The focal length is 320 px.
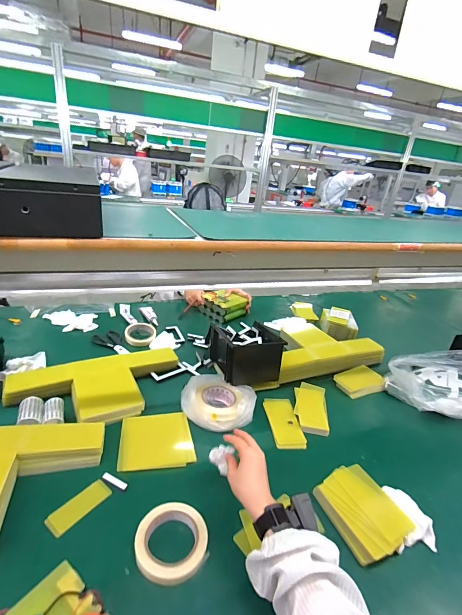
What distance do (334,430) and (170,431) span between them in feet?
1.29

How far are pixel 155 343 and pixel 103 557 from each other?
611 millimetres

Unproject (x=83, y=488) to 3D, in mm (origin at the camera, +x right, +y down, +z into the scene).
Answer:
(-267, 330, 552)

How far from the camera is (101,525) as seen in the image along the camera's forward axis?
19.71 inches

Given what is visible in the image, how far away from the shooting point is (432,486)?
670 millimetres

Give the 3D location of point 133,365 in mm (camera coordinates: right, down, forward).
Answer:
(-262, 159, 833)

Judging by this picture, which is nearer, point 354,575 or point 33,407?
point 354,575

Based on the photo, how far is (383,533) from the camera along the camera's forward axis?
528 mm

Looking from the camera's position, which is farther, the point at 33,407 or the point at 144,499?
the point at 33,407

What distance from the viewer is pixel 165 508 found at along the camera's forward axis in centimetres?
51.8

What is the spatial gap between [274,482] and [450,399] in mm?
576

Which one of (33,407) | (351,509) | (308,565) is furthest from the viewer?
(33,407)

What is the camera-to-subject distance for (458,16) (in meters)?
0.78

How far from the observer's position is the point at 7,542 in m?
0.46

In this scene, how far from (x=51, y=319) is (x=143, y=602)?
90.8cm

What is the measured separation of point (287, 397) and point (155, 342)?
45.0cm

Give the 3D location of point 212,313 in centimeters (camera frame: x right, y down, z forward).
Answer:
(-7.5, 3.1, 122.4)

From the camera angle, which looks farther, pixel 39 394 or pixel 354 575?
pixel 39 394

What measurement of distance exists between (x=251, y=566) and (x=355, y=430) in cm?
47.0

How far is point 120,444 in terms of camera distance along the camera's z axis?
0.65 meters

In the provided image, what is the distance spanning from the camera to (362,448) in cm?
73.6

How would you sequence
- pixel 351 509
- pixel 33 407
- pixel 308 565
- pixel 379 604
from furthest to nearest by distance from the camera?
pixel 33 407 > pixel 351 509 > pixel 379 604 > pixel 308 565

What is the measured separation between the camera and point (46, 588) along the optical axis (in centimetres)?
35.8
